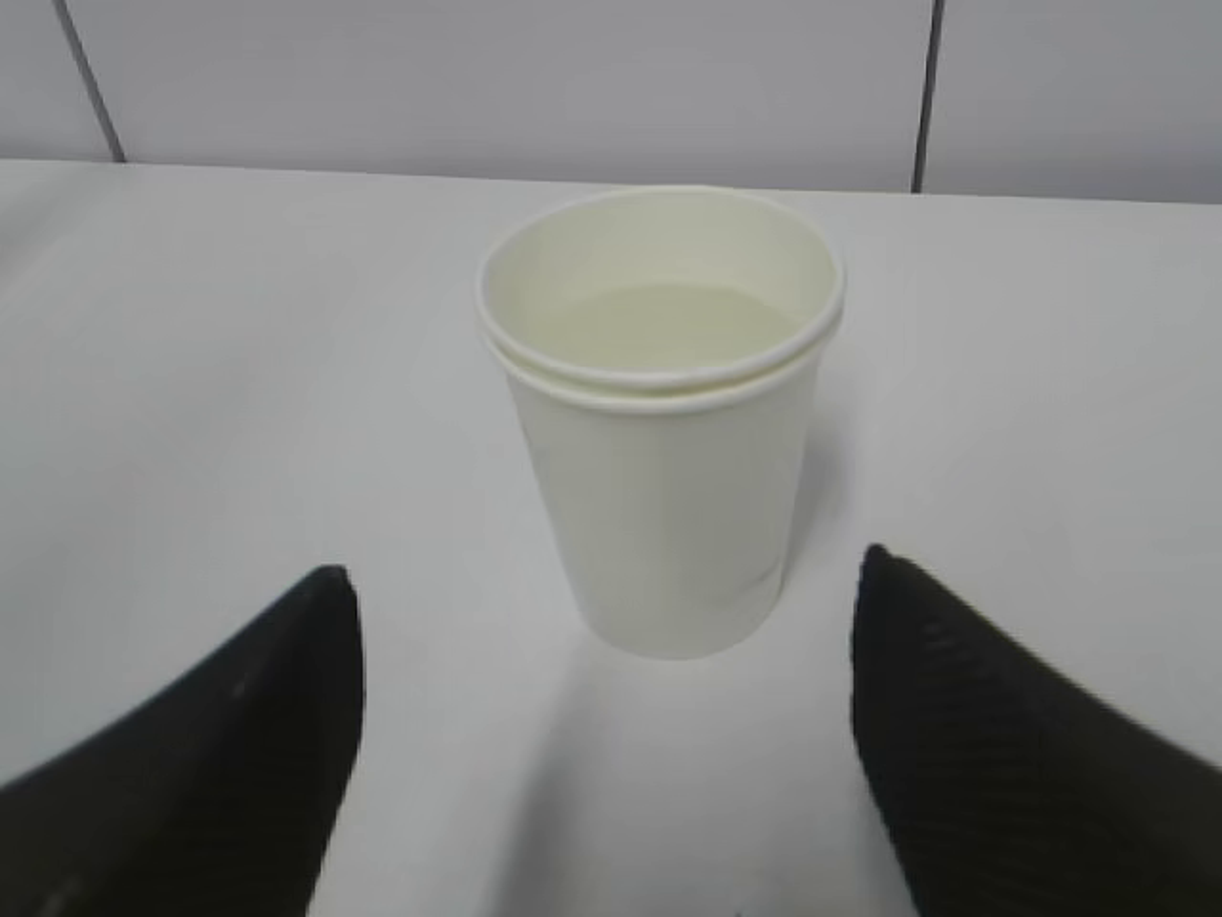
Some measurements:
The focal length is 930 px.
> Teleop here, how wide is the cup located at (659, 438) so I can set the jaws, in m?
0.060 m, roughly.
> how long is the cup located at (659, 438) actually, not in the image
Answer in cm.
around 10.3 cm
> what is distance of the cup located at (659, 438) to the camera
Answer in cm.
It's roughly 16.3 cm from the lens.
